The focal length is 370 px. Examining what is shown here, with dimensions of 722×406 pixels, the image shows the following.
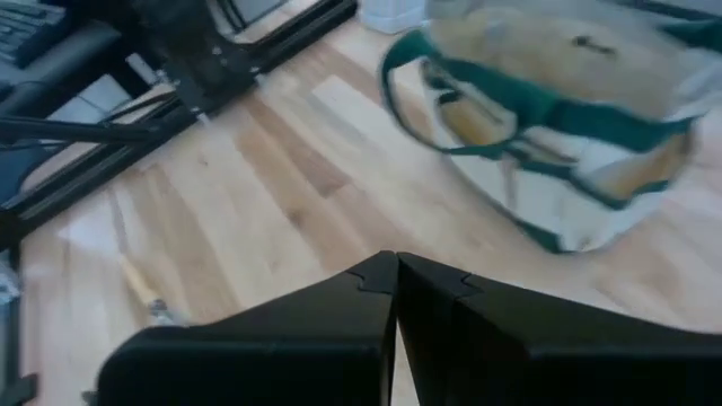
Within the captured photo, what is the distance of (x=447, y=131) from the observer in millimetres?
290

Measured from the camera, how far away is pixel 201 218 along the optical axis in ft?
1.45

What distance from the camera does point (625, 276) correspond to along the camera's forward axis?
27.5cm

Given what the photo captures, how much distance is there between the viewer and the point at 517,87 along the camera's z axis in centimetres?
20.5

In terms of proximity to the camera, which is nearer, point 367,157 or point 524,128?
point 524,128

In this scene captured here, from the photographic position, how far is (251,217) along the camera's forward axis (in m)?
0.42

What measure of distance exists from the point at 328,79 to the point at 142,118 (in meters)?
0.31

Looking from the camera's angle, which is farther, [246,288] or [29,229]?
[29,229]

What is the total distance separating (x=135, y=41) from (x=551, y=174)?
853 mm

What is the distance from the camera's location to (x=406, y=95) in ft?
1.52

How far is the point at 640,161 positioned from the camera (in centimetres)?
20.3

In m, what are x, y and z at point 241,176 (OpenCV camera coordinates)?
(-0.151, -0.037, 0.464)

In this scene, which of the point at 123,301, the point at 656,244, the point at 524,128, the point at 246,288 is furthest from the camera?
the point at 123,301

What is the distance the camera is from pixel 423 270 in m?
0.08

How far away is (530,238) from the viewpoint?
1.025 ft

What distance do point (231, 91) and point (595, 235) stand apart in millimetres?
511

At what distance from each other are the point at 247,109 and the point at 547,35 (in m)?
0.41

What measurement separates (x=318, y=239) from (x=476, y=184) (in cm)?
16.3

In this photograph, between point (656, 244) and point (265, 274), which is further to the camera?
point (265, 274)

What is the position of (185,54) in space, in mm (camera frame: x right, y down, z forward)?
(-250, -214, 518)

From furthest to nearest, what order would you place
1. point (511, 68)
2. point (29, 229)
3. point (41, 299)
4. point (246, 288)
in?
point (29, 229) > point (41, 299) > point (246, 288) > point (511, 68)

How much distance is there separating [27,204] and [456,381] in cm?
69.6

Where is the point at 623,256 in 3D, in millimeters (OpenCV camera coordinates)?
(204, 40, 284)
